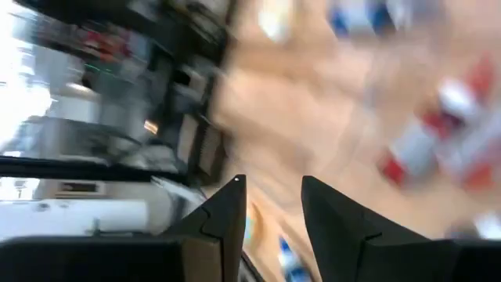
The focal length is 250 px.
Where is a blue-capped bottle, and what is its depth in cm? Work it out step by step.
Position in the image: (286, 258)
Opposite edges: (280, 265), (299, 257)
Size in pixels = sqrt((299 - 280)**2 + (265 - 257)**2) = 21 px
True size ~ 2.8 cm
Depth = focal length * true size / size in pixels = 250 * 2.8 / 21 = 33.3 cm
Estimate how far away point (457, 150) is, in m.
0.20
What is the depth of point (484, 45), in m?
0.22
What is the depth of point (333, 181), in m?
0.33
